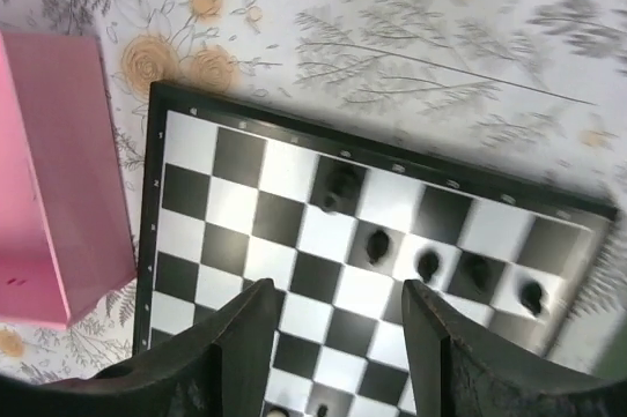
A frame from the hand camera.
If the camera were level and pointing due south, would the pink tray at (54, 229) be toward the east or west? East
To move the pink tray at (54, 229) toward the middle of the image, do I slide it left or right? Right
